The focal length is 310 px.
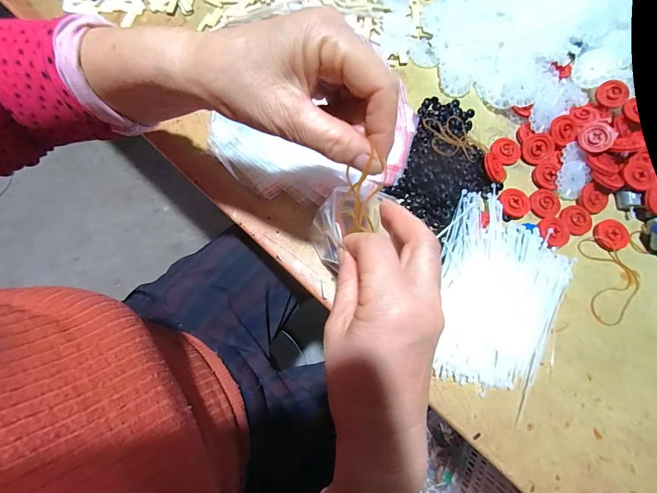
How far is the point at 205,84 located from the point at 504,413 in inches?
13.71

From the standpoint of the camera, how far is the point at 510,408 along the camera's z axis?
28.4cm

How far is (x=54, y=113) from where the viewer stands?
0.237 metres

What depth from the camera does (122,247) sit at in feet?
3.387

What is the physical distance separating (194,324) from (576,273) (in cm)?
43.9

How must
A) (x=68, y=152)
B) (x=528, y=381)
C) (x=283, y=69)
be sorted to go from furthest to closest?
1. (x=68, y=152)
2. (x=528, y=381)
3. (x=283, y=69)

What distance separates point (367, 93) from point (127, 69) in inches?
5.79

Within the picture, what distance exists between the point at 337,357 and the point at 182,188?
3.531 ft

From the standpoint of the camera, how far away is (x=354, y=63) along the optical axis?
159 millimetres

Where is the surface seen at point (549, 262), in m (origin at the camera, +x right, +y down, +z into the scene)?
(0.220, 0.016, 0.311)

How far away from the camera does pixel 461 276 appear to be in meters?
0.308

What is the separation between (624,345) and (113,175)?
1.371 meters

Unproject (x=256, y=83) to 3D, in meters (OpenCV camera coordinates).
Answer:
(-0.038, -0.086, 0.164)

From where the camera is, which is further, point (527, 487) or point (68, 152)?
point (68, 152)

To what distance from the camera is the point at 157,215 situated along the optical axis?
1.076 meters

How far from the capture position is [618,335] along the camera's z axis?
0.306 meters

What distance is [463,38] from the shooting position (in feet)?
1.243

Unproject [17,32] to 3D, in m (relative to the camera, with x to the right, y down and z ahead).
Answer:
(-0.211, -0.145, 0.212)

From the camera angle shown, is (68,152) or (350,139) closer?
(350,139)

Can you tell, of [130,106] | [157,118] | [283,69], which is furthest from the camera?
[157,118]

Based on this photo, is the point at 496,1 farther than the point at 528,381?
Yes

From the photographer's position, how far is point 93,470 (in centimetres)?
17.8

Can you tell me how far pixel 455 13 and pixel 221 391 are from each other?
20.97 inches
